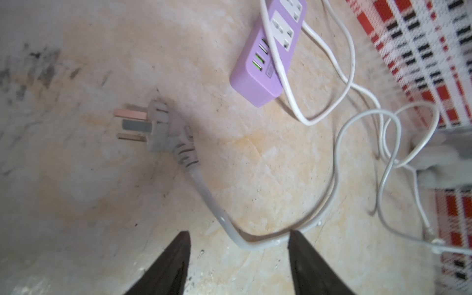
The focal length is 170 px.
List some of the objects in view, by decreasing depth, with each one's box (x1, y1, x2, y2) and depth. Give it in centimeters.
purple power strip: [230, 0, 306, 107]; 16.1 cm
gray power plug cable: [114, 100, 472, 255]; 12.7 cm

